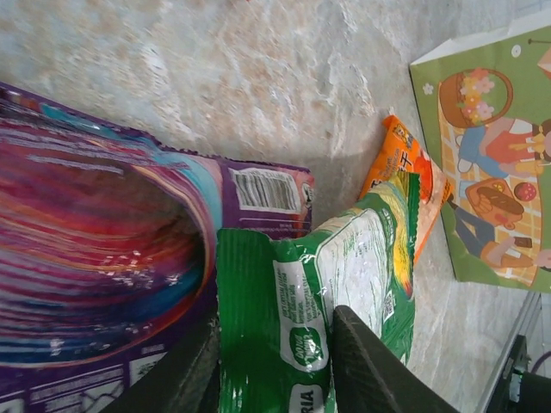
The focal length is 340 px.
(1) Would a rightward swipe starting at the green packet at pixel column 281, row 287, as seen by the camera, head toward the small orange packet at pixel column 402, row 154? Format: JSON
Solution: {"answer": "yes"}
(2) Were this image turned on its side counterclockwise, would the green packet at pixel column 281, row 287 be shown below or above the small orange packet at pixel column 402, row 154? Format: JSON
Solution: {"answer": "below"}
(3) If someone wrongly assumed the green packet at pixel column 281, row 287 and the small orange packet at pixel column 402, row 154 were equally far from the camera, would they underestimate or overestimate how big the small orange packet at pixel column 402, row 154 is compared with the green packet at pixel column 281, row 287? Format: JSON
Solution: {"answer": "underestimate"}
